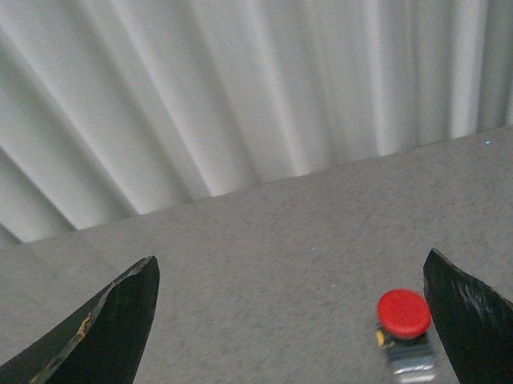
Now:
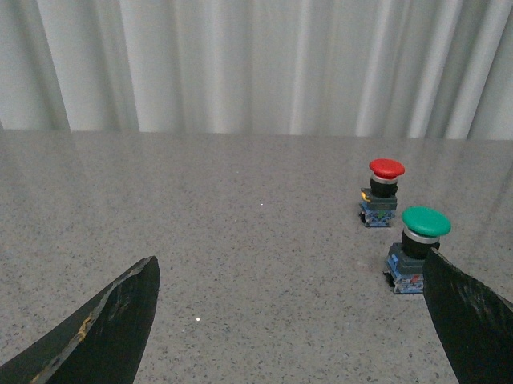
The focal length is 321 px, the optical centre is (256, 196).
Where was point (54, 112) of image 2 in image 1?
[56, 218]
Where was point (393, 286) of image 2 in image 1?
out of view
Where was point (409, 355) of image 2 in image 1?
out of view
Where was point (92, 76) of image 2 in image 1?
[72, 180]
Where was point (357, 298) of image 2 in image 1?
out of view
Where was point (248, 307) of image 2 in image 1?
out of view
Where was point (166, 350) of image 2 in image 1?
out of view
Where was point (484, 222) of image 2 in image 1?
out of view
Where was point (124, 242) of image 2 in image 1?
out of view
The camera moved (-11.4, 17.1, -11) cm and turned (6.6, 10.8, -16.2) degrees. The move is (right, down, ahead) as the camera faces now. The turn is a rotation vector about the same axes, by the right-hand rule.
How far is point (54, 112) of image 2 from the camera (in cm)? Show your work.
Match in image 1: (56, 218)
Lens distortion: small
Without the rotation = (56, 218) rotated by (-6.6, -10.8, 16.2) degrees = (-44, 186)
Parallax in x = -44 - 54 = -98 px
Pixels from centre = -44 - 256 = -300 px
Depth = (focal length × move right - pixels from centre × move ahead) / parallax = (321 × (-11.4) - (-300) × (-11)) / (-98) = (-3659.4 - 3300) / (-98) = -6959.4 / (-98) = 71.0 cm
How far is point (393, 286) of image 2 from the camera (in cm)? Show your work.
Match in image 1: out of view, so can't triangulate
Depth ≈ 29.6 cm
